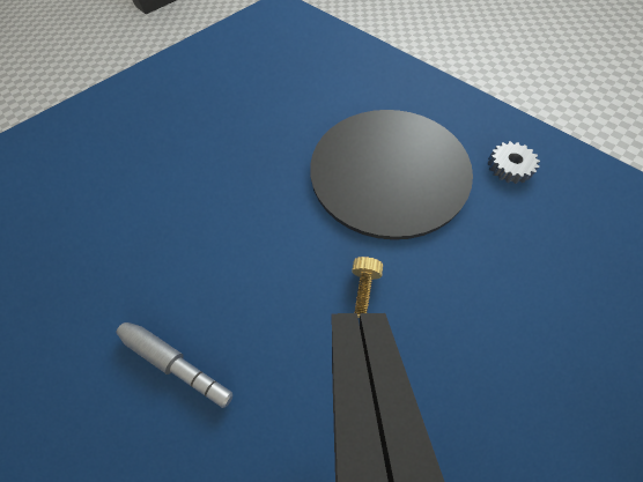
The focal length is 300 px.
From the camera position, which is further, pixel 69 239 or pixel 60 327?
pixel 69 239

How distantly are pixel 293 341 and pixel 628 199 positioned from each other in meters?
0.195

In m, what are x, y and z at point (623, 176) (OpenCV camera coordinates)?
(0.173, -0.037, 0.165)

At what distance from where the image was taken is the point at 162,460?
4.88 inches

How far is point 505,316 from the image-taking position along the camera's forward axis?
13.7cm

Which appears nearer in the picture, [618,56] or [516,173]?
[516,173]

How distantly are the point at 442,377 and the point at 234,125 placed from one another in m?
0.192

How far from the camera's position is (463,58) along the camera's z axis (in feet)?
4.921

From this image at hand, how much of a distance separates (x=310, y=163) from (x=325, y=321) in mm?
96

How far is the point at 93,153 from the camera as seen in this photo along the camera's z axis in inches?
7.92

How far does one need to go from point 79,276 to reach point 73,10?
2826mm

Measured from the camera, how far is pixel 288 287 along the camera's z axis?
15.1 centimetres

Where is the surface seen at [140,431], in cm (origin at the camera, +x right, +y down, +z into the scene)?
(-7.4, 7.8, 12.9)

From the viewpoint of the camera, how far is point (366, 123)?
19.1 centimetres

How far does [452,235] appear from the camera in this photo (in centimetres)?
15.7

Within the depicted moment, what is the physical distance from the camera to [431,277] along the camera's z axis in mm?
147

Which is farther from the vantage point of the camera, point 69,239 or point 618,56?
point 618,56
